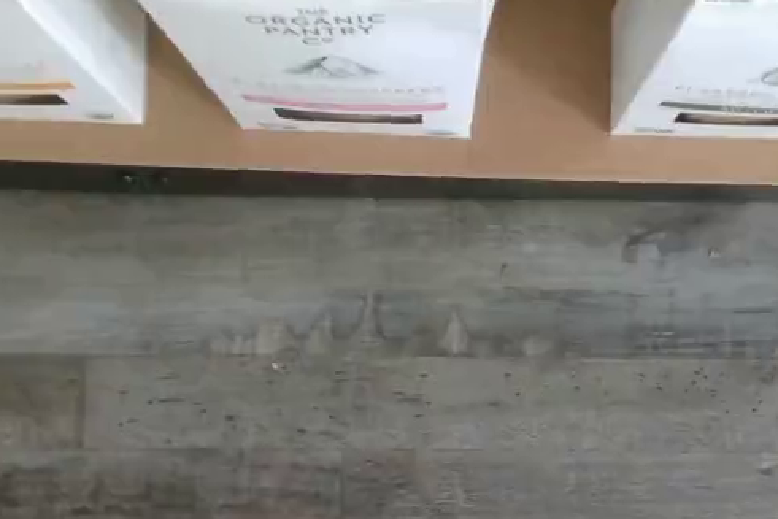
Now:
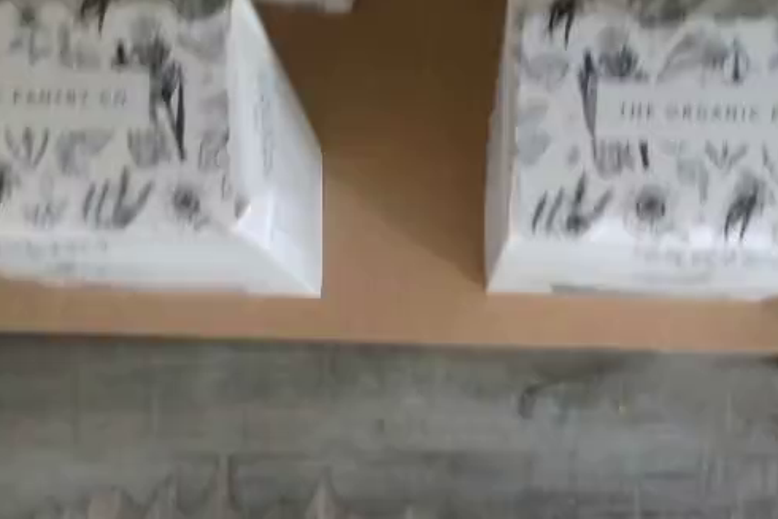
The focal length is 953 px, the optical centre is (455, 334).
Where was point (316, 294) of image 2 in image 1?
[467, 136]
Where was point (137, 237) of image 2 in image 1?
[412, 2]
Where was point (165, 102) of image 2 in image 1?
out of view
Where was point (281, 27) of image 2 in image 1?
out of view
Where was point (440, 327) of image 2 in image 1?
[570, 164]
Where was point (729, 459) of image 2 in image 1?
out of view
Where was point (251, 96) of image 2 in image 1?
out of view
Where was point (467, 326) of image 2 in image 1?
[593, 162]
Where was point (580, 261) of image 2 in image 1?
[733, 44]
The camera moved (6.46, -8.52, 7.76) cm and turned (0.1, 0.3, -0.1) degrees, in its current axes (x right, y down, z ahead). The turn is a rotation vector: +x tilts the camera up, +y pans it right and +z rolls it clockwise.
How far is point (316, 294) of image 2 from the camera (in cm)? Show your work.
Same point in image 1: (467, 136)
Lens distortion: small
Without the rotation = (467, 136) rotated by (-0.1, -0.3, 0.1) degrees = (462, 138)
Parallax in y = 138 − 294 = -156 px
Pixels from centre = 138 − 334 = -196 px
Depth = (focal length × move down − pixels from centre × move ahead) ÷ parallax = (953 × (-8.52) − (-196) × 7.76) ÷ (-156) = (-8119.56 − (-1520.96)) ÷ (-156) = -6598.6 ÷ (-156) = 42.3 cm
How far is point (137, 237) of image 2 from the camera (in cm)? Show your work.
Same point in image 1: (412, 2)
Lens distortion: small
Without the rotation = (412, 2) rotated by (-0.1, -0.3, 0.1) degrees = (408, 4)
Parallax in x = 408 − 137 = 271 px
Pixels from centre = 408 − 455 = -47 px
Depth = (focal length × move right − pixels from centre × move ahead) ÷ parallax = (953 × 6.46 − (-47) × 7.76) ÷ 271 = (6156.38 − (-364.72)) ÷ 271 = 6521.1 ÷ 271 = 24.1 cm
